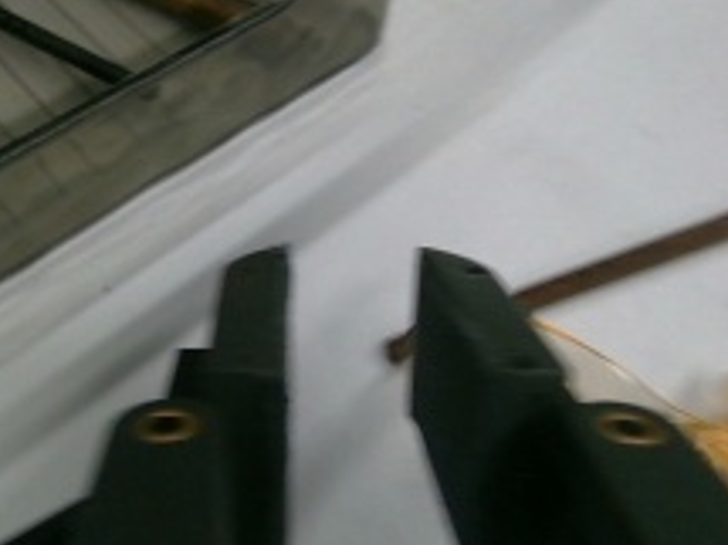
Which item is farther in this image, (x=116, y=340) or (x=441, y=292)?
(x=116, y=340)

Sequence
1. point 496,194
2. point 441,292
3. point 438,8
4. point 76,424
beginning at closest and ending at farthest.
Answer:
point 441,292, point 76,424, point 496,194, point 438,8

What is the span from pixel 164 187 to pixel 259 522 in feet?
0.318

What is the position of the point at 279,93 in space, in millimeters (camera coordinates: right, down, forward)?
(-20, -41, 165)

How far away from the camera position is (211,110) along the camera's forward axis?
0.493ft

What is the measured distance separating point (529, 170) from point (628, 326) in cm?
4.1

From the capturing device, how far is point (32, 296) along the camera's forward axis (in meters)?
0.139

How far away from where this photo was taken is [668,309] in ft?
0.521

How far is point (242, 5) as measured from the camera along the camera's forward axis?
185mm

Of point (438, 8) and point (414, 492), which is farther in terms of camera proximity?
point (438, 8)

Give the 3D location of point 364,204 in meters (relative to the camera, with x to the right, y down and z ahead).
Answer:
(0.000, -0.015, 0.162)

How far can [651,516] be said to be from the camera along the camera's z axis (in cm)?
6.0

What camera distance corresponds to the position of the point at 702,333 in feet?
0.515

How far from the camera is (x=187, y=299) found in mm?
144

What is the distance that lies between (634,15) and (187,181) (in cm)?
13.0

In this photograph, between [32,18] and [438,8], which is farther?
[438,8]

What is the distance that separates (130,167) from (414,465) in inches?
3.13

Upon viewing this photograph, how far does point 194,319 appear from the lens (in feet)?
0.465

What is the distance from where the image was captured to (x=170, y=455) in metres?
0.065

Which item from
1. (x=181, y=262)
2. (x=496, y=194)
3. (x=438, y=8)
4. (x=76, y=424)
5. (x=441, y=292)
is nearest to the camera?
(x=441, y=292)

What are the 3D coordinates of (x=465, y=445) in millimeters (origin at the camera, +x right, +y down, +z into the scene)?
(11, 19, 84)

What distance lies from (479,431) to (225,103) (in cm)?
9.9

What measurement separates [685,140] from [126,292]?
135 millimetres
